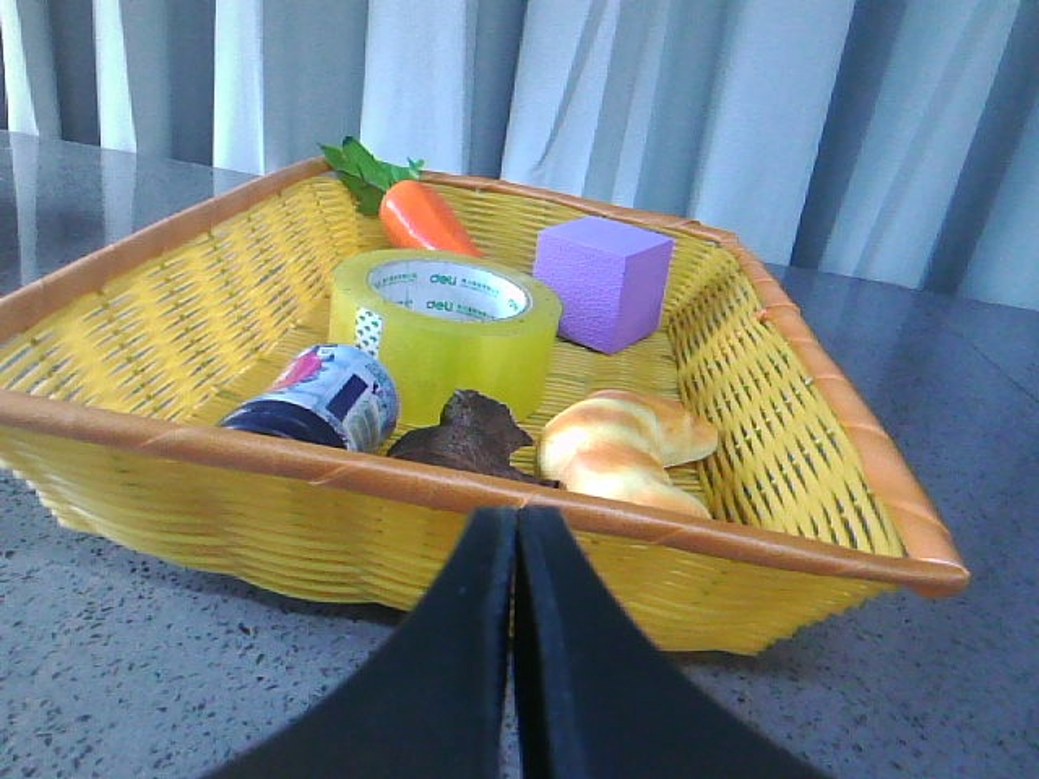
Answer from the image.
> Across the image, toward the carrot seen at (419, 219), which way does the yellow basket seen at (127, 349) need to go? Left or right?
right
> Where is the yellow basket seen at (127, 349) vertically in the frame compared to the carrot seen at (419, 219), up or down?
down
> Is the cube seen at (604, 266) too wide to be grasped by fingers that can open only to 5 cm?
yep
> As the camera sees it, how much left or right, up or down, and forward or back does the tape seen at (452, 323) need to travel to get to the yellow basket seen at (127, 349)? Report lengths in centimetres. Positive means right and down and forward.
(-11.6, 1.2, -4.6)
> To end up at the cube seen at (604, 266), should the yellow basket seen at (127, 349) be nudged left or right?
right
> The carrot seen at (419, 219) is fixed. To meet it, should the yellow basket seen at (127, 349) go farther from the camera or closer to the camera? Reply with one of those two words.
farther
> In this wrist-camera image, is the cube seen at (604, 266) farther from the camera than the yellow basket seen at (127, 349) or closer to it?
farther
